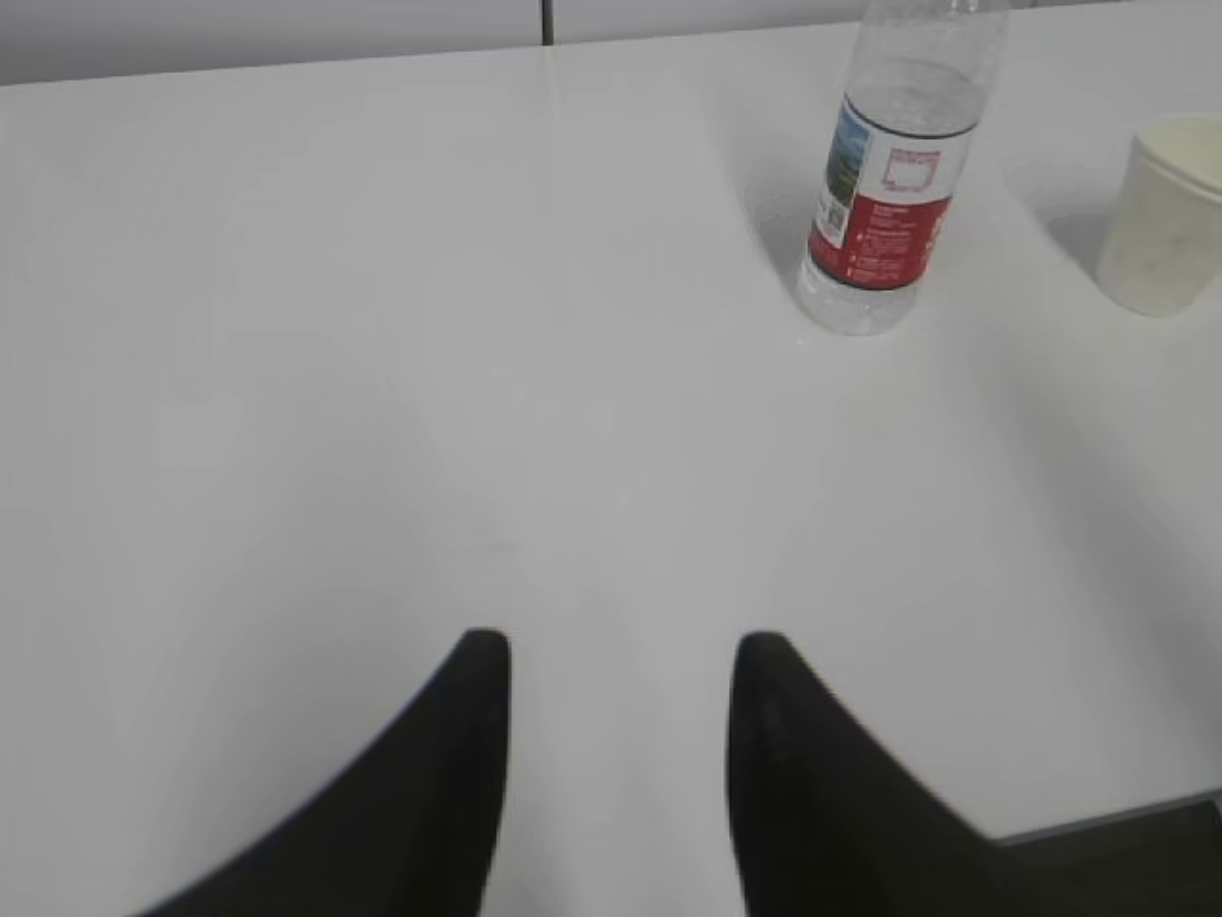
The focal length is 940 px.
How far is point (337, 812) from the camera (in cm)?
7.8
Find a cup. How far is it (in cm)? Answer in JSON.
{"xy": [1165, 214], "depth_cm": 46.3}
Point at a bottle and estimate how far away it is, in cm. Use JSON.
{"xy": [894, 180], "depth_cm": 41.5}
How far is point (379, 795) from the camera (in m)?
0.080
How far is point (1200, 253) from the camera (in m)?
0.464
